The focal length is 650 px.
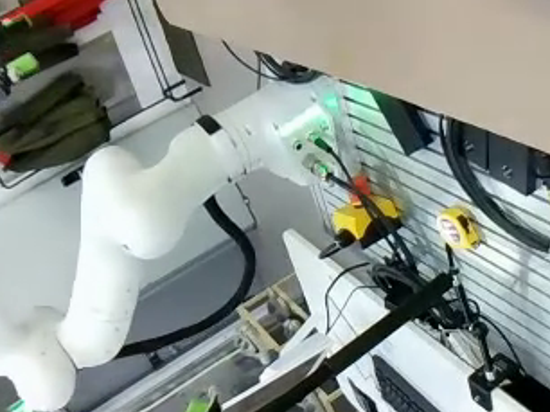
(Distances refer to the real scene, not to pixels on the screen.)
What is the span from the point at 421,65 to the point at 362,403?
1402 mm

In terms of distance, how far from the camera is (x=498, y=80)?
17.05 inches

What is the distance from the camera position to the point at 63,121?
4.416 m

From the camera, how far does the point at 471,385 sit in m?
0.984

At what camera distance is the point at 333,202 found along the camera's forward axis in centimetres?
116.6

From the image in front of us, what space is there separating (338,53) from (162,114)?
4350 mm

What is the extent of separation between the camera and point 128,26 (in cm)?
448.5

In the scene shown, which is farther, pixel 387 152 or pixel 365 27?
pixel 387 152

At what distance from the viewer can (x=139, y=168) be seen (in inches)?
39.02

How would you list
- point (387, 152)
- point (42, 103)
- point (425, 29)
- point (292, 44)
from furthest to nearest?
point (42, 103), point (387, 152), point (292, 44), point (425, 29)

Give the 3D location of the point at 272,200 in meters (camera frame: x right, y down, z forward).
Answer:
(-0.023, -0.040, 4.754)

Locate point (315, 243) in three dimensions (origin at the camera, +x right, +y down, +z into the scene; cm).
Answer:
(8.7, 8.2, 141.2)

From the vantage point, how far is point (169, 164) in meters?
1.002

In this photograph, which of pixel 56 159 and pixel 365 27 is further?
pixel 56 159

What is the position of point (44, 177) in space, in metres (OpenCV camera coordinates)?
(-1.682, -0.216, 4.548)

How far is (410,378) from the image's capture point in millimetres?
1280

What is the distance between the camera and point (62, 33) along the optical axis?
4078 millimetres

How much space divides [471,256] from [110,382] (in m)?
5.126

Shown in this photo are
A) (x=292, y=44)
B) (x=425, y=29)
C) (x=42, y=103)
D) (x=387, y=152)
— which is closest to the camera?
(x=425, y=29)

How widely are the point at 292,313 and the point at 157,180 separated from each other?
3.463 meters

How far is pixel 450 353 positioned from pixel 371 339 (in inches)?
14.46

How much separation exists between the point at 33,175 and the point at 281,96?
3890 mm

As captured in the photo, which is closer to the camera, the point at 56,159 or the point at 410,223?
the point at 410,223
